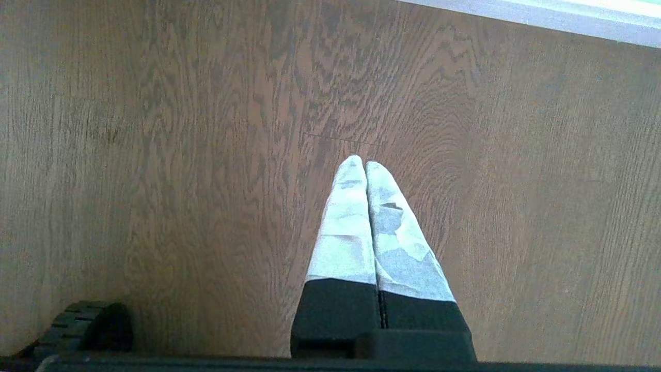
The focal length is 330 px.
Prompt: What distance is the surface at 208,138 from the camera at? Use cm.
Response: 52.4 centimeters

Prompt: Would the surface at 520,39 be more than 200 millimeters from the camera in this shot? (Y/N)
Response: Y

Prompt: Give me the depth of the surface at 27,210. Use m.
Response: 0.531 meters

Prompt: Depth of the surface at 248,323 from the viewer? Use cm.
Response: 58.0 centimeters

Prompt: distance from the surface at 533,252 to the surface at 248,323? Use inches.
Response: 20.4 inches

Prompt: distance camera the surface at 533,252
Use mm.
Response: 586 millimeters

